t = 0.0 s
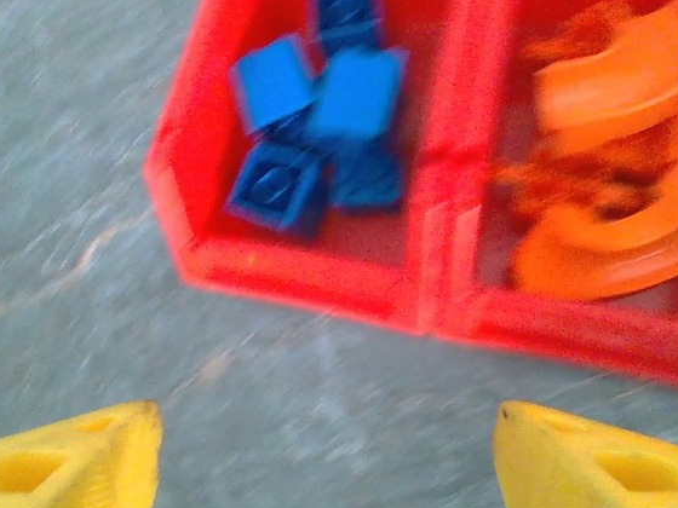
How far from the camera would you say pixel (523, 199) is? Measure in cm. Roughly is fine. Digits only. 20
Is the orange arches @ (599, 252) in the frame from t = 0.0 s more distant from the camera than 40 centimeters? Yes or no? no
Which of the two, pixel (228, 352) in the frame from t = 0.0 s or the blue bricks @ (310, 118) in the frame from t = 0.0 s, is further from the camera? pixel (228, 352) in the frame from t = 0.0 s
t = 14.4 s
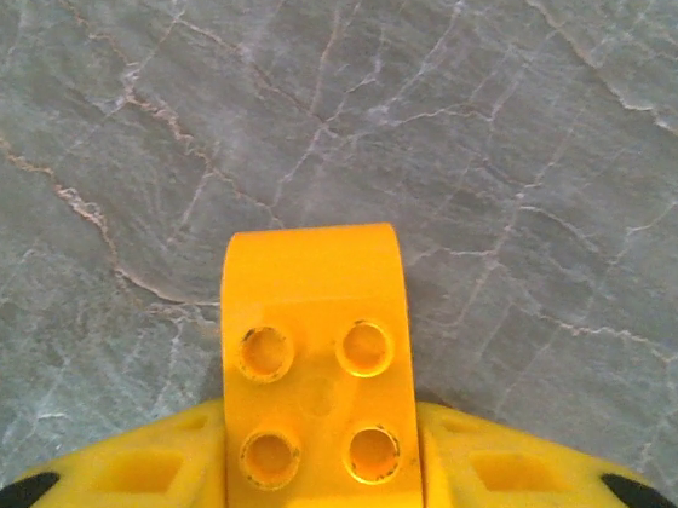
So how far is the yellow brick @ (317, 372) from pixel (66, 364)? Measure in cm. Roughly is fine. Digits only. 6
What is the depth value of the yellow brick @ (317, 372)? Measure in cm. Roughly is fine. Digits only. 8
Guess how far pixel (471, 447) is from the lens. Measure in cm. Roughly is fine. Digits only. 7
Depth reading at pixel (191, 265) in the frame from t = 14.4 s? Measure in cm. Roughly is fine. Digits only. 10
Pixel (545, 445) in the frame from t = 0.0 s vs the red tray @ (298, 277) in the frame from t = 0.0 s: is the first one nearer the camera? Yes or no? yes
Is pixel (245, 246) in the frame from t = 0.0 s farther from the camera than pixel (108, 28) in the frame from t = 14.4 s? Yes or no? yes
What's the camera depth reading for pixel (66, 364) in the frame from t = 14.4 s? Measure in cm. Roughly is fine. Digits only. 10
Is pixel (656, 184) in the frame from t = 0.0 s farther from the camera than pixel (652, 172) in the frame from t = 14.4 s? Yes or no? yes
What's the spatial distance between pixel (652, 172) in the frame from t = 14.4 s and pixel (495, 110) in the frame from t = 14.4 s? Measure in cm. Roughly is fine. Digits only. 4
